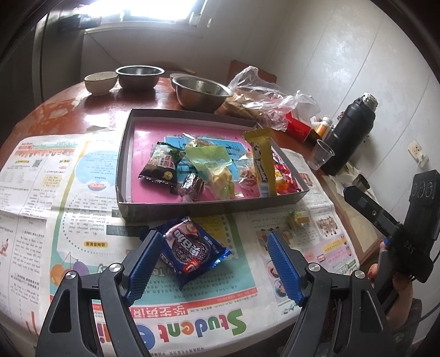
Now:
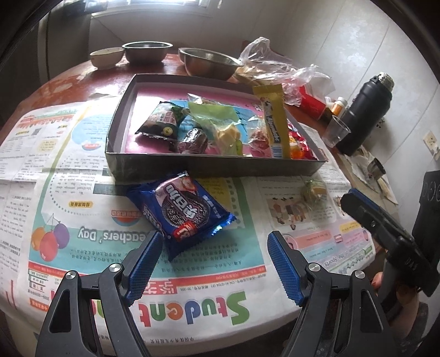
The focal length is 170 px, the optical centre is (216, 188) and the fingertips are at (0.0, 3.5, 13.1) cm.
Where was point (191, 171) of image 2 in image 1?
[192, 214]
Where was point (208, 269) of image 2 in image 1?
[210, 293]
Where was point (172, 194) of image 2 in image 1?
[179, 238]
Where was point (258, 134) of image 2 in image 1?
[247, 173]
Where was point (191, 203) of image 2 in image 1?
[195, 244]
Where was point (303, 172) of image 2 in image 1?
[288, 201]
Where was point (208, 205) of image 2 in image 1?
[208, 244]
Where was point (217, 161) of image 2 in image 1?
[214, 205]
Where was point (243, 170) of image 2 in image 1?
[235, 207]
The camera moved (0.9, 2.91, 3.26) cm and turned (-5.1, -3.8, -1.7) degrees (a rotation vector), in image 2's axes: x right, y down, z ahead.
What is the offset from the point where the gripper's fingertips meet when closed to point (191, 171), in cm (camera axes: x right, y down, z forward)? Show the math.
Same point in image 1: (192, 214)
Lens distortion: small
With the camera's turn undone = (192, 214) rotated by (5.1, 3.8, 1.7) degrees = (203, 198)
Disparity in y = 198 - 171 = 27 px
Pixels from centre = 198 - 188 = 10 px
Depth = (focal length × move down - pixels from centre × move ahead) / disparity = (170 × 2.91 - 10 × 3.26) / 27 = (494.7 - 32.6) / 27 = 462.1 / 27 = 17.1 cm
Right of the camera = (x - centre x) × depth / focal length = (191 - 216) × 17.1 / 170 = -2.5 cm
Down from the camera = (y - centre y) × depth / focal length = (171 - 188) × 17.1 / 170 = -1.7 cm
From the fingertips = (right, down, depth) - fingertips = (-2.5, -1.7, 17.1) - (0.0, 3.5, 13.1) = (-2.5, -5.2, 4.0) cm
Between the fingers? no
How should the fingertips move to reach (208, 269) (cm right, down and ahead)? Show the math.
Same point in image 1: (210, 293)
Lens distortion: large, but it has little effect on this depth
With the camera's turn undone = (210, 293) rotated by (5.1, 3.8, 1.7) degrees = (219, 273)
Disparity in x = 219 - 208 = 11 px
Pixels from centre = 219 - 216 = 3 px
Depth = (focal length × move right - pixels from centre × move ahead) / disparity = (170 × 0.9 - 3 × 3.26) / 11 = (153 - 9.78) / 11 = 143.22 / 11 = 13.0 cm
Right of the camera ≈ -0.7 cm
Down from the camera ≈ 6.8 cm
From the fingertips = (right, down, depth) - fingertips = (-0.7, 6.8, 13.0) - (0.0, 3.5, 13.1) = (-0.7, 3.3, -0.1) cm
Between the fingers? no
